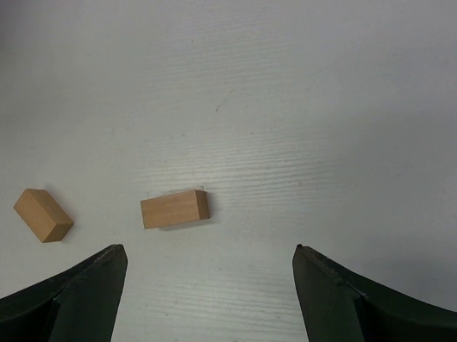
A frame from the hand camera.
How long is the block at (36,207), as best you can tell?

~5.6 cm

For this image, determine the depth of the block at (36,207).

~31.4 cm

